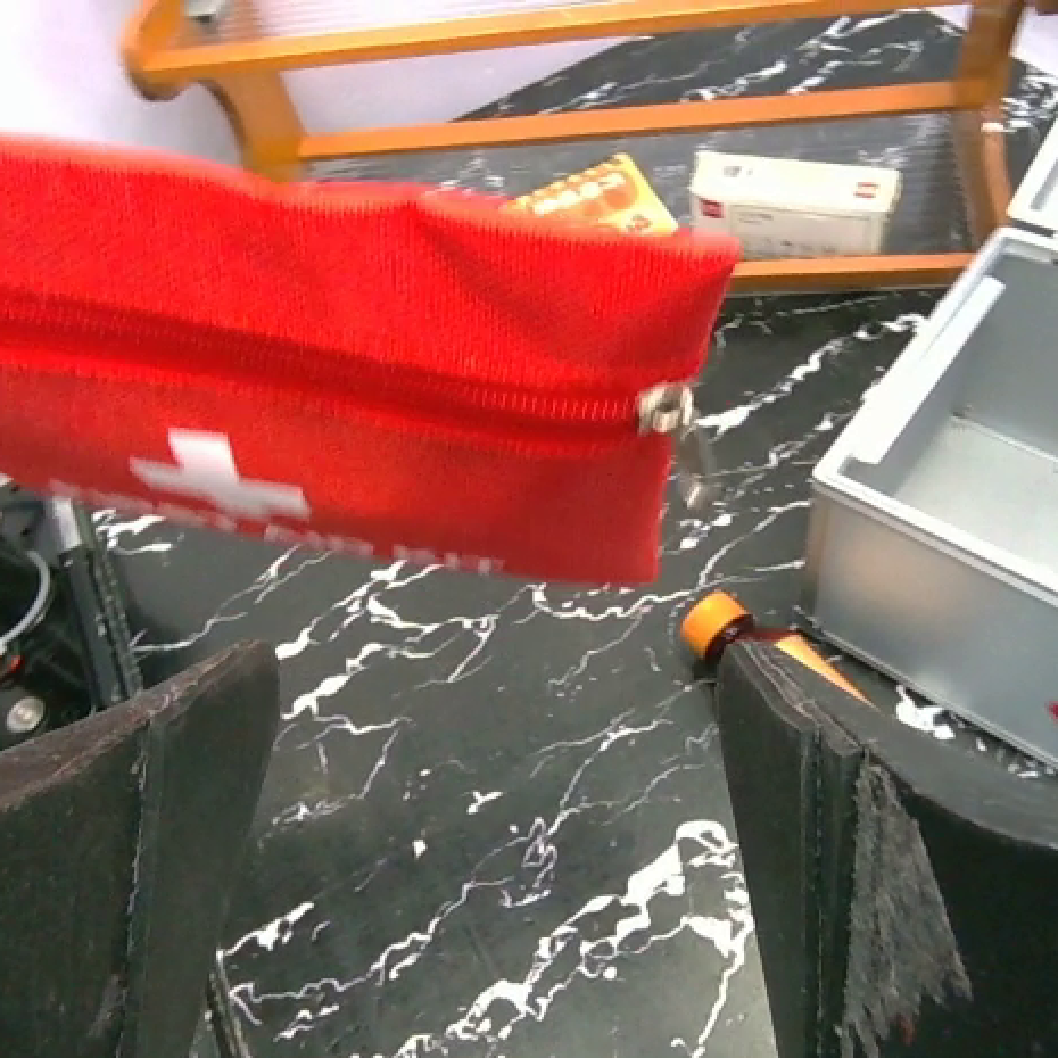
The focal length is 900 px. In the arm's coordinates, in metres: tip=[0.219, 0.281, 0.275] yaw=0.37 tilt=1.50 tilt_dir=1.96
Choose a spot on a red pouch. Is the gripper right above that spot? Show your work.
Red pouch: pixel (369, 369)
Going straight down, the gripper lands at: (629, 965)
Error right in the picture ≈ -0.016 m
Error up in the picture ≈ 0.038 m
Picture right, in the arm's axes = (cos(yaw), sin(yaw)) = (cos(0.37), sin(0.37)) = (0.932, 0.362)
Picture up, in the arm's axes = (-sin(yaw), cos(yaw)) = (-0.362, 0.932)
Move = error right × picture right + error up × picture up = -0.016 × (0.932, 0.362) + 0.038 × (-0.362, 0.932) = (-0.029, 0.030) m
Target = tip + move = (0.219, 0.281) + (-0.029, 0.030) = (0.190, 0.311) m
Distance to move = √((-0.029)² + 0.030²) = 0.042 m
Lined up (within 0.02 m)? 0.042 ≥ 0.02, so no
